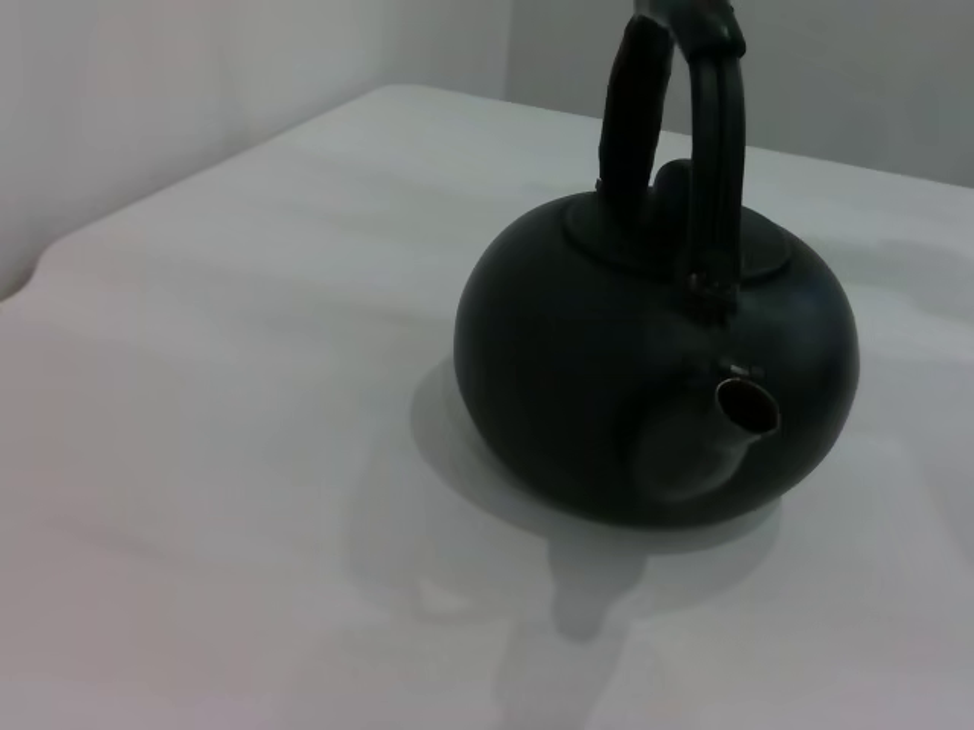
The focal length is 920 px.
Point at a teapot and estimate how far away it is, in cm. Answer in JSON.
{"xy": [611, 394], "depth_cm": 25.8}
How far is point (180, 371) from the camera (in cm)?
36.3
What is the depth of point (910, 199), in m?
0.60
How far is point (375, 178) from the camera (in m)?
0.56
